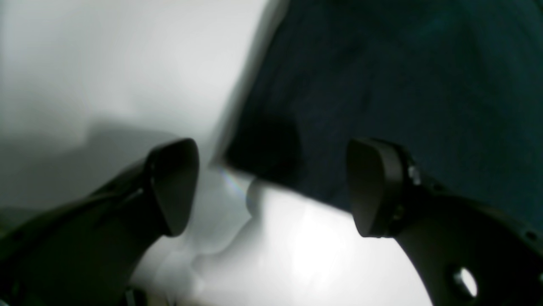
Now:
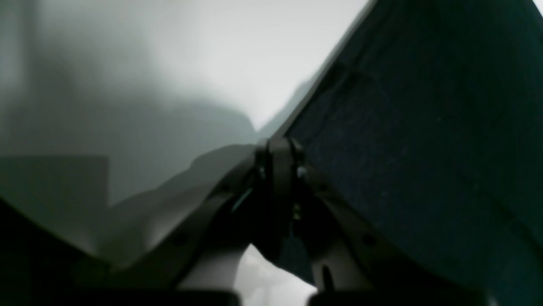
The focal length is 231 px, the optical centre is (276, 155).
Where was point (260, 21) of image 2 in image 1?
out of view
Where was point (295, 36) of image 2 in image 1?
out of view
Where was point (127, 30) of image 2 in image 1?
out of view
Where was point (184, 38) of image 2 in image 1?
out of view
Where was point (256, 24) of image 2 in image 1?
out of view
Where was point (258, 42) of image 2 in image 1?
out of view
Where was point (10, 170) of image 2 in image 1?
out of view
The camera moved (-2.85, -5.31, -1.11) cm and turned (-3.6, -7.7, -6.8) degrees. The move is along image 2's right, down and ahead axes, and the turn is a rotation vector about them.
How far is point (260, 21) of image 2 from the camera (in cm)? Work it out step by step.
Match in image 1: out of view, so can't triangulate
Depth by eye ≈ 13.9 cm
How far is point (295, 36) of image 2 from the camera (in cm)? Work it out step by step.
Match in image 1: out of view, so can't triangulate
Depth by eye ≈ 14.2 cm
